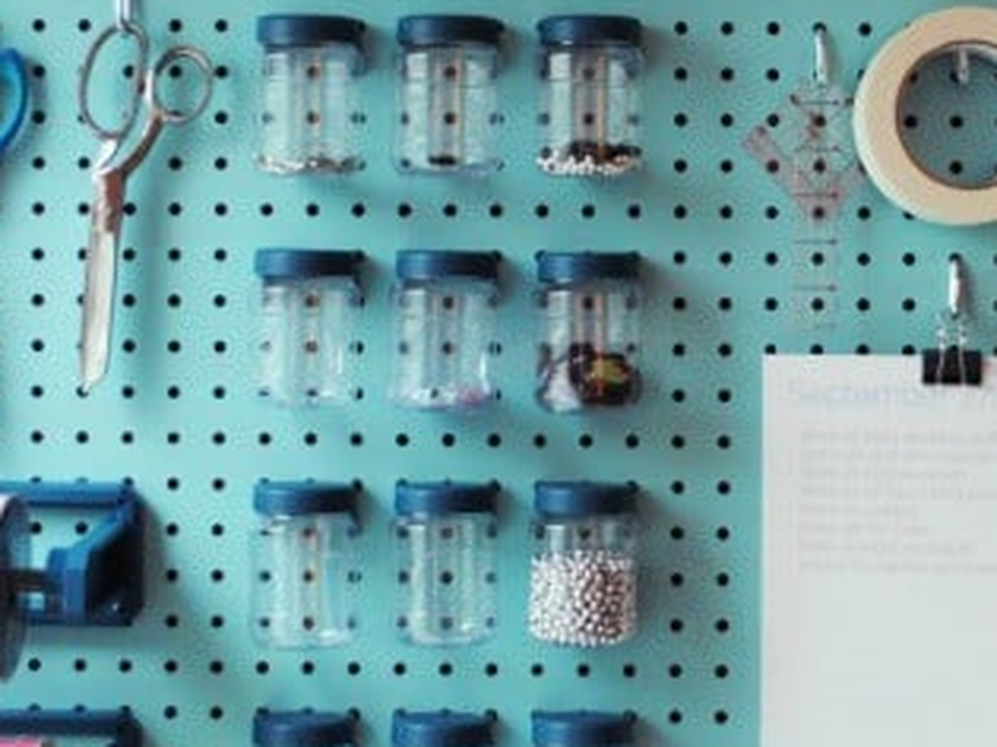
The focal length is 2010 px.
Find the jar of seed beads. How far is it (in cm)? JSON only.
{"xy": [583, 564], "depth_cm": 107.3}
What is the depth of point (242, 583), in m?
1.13
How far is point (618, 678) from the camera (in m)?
1.13
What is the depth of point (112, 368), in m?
1.14
